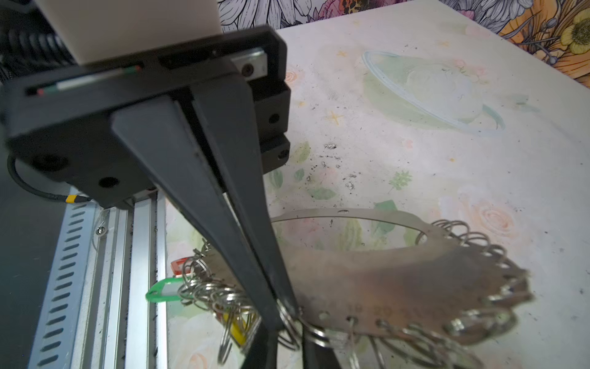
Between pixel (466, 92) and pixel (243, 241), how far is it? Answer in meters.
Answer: 0.475 meters
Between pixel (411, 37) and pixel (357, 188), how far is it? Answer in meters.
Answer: 0.405 meters
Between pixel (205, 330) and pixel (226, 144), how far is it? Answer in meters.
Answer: 0.205 meters
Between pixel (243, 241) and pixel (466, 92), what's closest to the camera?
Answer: pixel (243, 241)
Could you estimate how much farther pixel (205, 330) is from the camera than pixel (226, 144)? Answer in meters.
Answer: 0.135 meters
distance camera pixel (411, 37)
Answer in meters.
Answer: 0.456 meters
